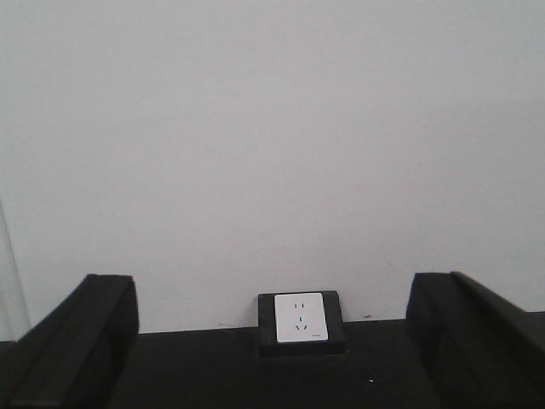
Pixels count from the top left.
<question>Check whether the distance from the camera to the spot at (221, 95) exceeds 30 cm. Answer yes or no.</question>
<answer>Yes.</answer>
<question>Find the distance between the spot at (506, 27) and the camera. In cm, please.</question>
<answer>It's about 65.9 cm away.</answer>
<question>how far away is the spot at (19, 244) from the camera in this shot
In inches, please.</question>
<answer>I'd estimate 28.9 in.</answer>
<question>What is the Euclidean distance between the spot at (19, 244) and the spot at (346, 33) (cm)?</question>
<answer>65.2 cm or so.</answer>
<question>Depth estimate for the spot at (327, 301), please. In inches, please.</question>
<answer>That's 29.3 in.</answer>
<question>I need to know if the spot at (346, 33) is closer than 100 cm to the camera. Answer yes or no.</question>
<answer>Yes.</answer>
